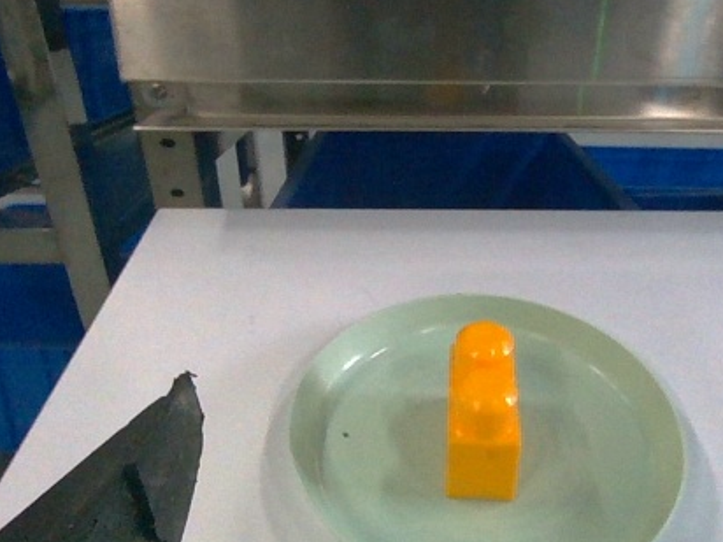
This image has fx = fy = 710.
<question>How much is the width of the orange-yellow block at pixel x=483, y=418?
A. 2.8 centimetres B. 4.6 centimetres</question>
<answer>A</answer>
